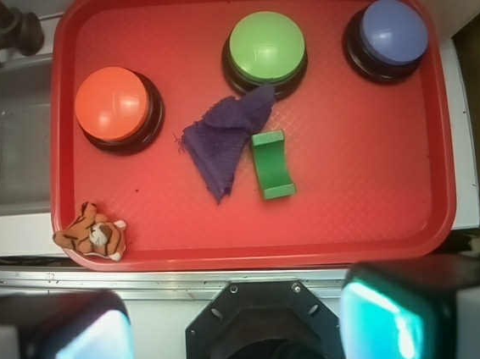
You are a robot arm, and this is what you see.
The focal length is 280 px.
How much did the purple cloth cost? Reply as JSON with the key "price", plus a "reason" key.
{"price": null, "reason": "I can't tell what the cloth cost from a photo."}
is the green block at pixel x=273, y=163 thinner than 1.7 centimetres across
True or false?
false
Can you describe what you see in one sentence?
I see a red tray holding three domed buttons in orange, green and blue, along with a purple cloth, a curved green block and a small brown and white toy animal, with my gripper at the bottom of the view.
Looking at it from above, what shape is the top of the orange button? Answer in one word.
Round
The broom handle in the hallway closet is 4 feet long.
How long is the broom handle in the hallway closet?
The broom handle is 4 feet long.
